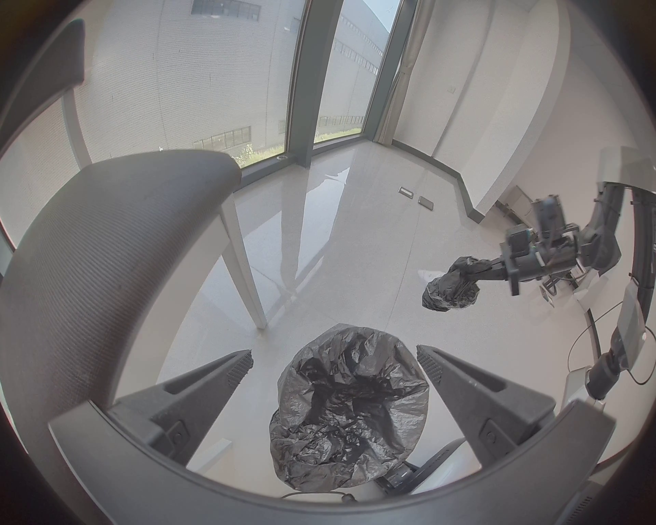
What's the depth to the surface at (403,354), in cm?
26.1 cm.
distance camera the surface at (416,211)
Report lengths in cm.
104.2 cm.
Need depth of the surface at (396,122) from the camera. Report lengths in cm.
175.9 cm.
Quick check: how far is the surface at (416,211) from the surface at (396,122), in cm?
161.1 cm.
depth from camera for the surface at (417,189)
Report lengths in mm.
1282 mm.
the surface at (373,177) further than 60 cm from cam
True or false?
True.
